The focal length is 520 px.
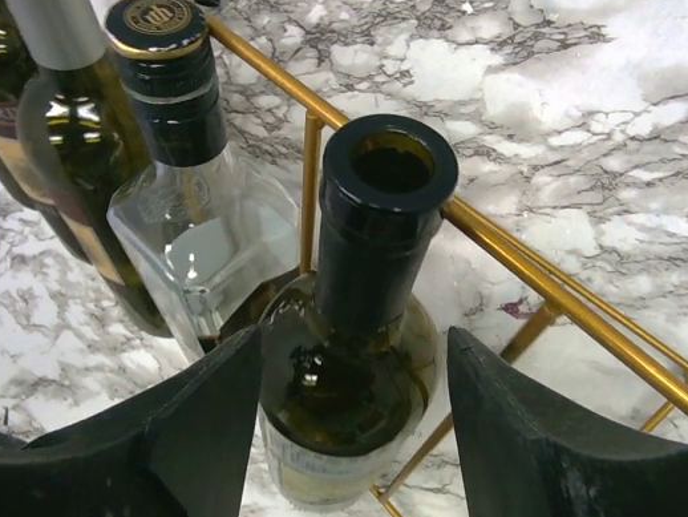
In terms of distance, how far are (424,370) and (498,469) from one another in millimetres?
103

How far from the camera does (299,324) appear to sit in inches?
7.02

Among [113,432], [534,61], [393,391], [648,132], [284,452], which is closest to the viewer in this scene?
[113,432]

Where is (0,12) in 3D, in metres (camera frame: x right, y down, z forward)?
(-0.165, -0.118, 0.262)

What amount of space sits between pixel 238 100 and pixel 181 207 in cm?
23.7

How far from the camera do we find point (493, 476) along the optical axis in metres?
0.089

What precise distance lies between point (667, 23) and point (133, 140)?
295 millimetres

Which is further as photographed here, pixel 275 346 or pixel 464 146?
pixel 464 146

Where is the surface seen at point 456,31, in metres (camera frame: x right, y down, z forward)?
(0.074, -0.149, 0.340)

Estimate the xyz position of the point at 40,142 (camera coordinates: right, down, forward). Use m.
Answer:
(-0.136, -0.052, 0.241)

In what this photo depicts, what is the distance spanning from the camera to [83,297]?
0.489m

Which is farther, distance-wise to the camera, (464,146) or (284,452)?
(464,146)

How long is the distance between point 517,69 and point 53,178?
0.268m

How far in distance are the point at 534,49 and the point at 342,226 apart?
26.6 centimetres

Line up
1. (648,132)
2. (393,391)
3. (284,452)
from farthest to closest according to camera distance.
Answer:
(648,132) > (284,452) > (393,391)

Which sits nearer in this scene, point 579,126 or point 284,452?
point 284,452

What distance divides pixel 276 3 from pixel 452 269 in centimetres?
24.2

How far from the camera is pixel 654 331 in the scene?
11.30 inches

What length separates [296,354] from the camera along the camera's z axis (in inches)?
7.00

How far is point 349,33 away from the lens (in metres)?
0.374

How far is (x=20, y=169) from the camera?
1.059 feet

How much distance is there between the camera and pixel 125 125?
0.794 ft

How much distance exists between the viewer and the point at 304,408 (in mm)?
180
